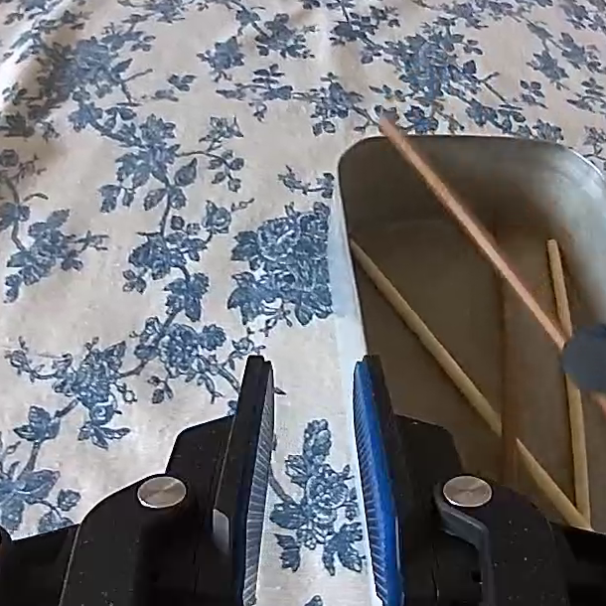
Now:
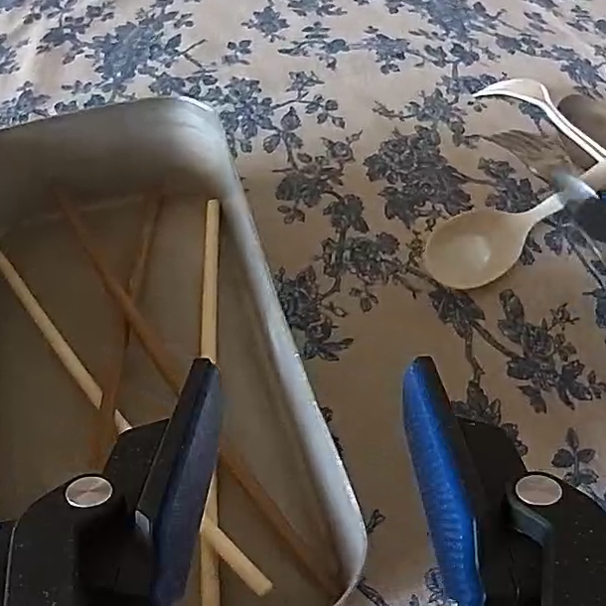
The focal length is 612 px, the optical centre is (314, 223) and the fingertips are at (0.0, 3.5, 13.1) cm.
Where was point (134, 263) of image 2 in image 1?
[502, 290]
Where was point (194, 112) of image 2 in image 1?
[574, 163]
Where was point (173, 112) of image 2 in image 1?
[551, 156]
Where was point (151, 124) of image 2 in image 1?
[524, 161]
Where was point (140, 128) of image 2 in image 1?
[511, 162]
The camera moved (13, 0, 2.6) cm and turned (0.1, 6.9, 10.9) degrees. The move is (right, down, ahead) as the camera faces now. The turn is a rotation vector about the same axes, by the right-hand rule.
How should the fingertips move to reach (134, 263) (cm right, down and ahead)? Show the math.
In image 1: (502, 290)
Lens distortion: small
With the camera's turn undone = (502, 290) rotated by (-0.1, -6.9, -10.9) degrees = (433, 260)
Disparity in x = 433 - 134 = 299 px
Pixels from centre = 433 - 314 = 119 px
Depth = (focal length · move right - pixels from centre · move ahead) / disparity = (612 · 13 - 119 · 2.6) / 299 = (7956 - 309.4) / 299 = 7646.6 / 299 = 25.6 cm
Right of the camera ≈ -7.8 cm
Down from the camera ≈ 1.7 cm
Offset = (right, down, depth) - fingertips = (-7.8, 1.7, 25.6) - (0.0, 3.5, 13.1) = (-7.8, -1.8, 12.5) cm
Between the fingers? no
